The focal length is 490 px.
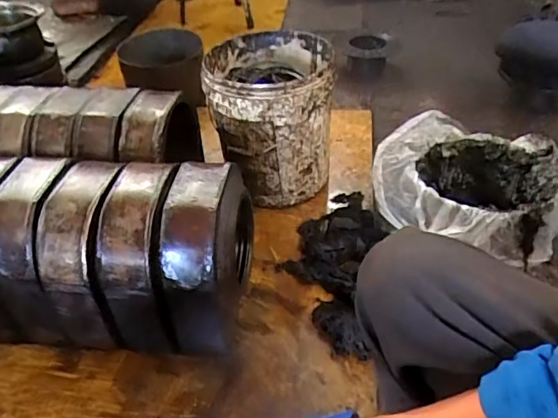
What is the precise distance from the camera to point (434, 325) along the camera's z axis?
45.1cm

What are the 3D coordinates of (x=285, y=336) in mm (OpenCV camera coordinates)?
(14, 261, 1011)

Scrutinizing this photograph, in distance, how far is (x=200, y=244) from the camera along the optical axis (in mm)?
859

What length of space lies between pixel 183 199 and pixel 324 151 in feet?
2.131

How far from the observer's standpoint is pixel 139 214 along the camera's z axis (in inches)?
33.83

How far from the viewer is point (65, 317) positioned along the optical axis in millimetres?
950

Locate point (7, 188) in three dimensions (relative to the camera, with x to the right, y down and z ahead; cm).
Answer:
(-50.5, -3.7, 92.0)

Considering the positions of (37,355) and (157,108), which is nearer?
(37,355)

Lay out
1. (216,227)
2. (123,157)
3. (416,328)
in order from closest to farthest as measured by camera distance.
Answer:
1. (416,328)
2. (216,227)
3. (123,157)

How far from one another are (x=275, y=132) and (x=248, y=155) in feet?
0.296

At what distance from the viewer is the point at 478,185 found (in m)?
1.296

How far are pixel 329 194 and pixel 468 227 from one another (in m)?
0.468

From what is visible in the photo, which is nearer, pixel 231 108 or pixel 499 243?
pixel 499 243

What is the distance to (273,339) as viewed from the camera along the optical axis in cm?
100.8

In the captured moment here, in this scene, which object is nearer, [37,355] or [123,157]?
[37,355]

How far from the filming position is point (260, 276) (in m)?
1.147

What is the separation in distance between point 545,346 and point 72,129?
1.062m

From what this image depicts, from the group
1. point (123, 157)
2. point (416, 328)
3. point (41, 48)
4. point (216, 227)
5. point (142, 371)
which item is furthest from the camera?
point (41, 48)

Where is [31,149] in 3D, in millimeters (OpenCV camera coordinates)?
(-583, -140, 1166)

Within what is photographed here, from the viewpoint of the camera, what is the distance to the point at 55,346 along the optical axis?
3.340 ft

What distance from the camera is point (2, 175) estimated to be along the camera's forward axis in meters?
0.971

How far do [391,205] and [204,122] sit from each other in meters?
1.082

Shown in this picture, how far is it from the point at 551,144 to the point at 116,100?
107.4 cm
